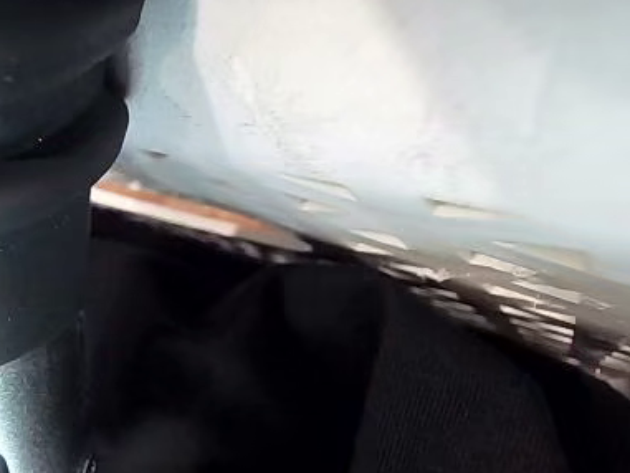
pixel (440,288) vs pixel (209,65), which is further away
Pixel (440,288)
Give me the depth of pixel (4,452).
3.0 inches
Give the depth of pixel (38,242) relative to the camera.
2.3 inches
How far away does pixel (101,146) sit from the point where this was shot?
2.3 inches
